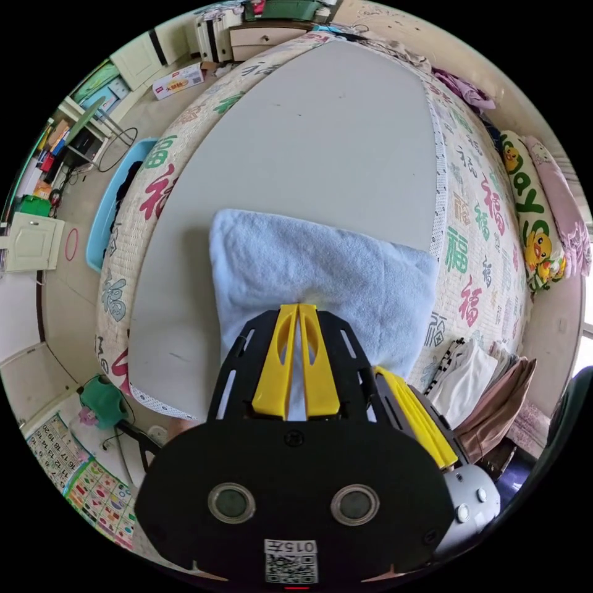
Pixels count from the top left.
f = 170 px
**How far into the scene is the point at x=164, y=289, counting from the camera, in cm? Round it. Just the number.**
20

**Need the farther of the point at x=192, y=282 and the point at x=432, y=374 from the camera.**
point at x=432, y=374

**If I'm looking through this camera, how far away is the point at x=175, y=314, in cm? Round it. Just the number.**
21

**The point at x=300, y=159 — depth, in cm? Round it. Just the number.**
20

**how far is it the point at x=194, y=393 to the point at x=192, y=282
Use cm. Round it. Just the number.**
18

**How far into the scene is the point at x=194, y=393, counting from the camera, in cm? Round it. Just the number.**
22

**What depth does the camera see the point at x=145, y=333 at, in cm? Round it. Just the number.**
20

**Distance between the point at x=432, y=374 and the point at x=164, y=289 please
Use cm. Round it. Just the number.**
55

